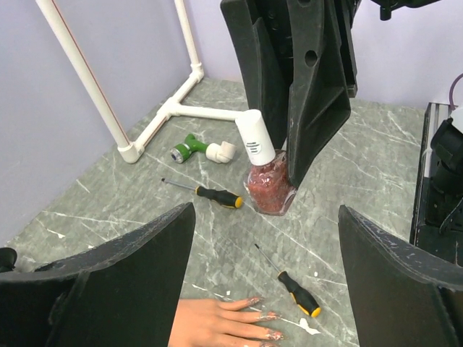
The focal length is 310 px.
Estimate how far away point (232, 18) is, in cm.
20.1
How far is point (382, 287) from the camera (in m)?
0.09
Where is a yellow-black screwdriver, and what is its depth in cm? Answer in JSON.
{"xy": [304, 299], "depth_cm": 45.4}
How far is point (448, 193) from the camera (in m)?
0.56
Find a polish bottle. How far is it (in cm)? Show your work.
Pixel: (270, 189)
Edge pixels: (248, 110), (278, 214)
Size in pixels = √((278 - 248)² + (214 - 110)²) = 108 px
Real size ≈ 6.9 cm
Depth = focal length · real size / size in pixels = 310 · 6.9 / 108 = 19.8 cm
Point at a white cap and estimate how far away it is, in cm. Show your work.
Pixel: (251, 123)
Edge pixels: (246, 111), (265, 164)
Size in pixels = √((265 - 246)² + (164 - 111)²) = 56 px
Real size ≈ 3.3 cm
Depth = focal length · real size / size in pixels = 310 · 3.3 / 56 = 18.3 cm
